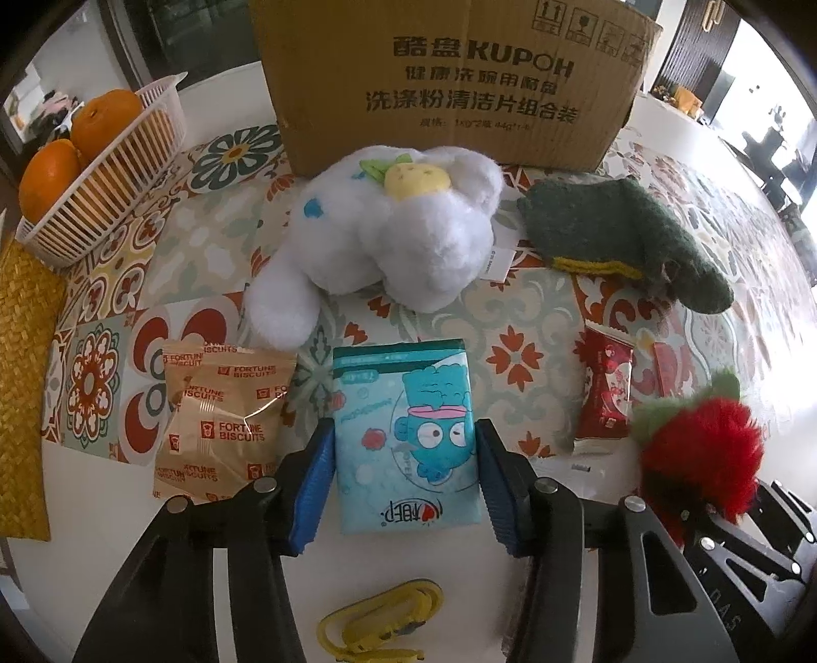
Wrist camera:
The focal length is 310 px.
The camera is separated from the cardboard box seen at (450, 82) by 4.8 inches.
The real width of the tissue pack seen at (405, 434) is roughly 1.9 inches.
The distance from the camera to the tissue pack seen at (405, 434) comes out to 4.1 inches.
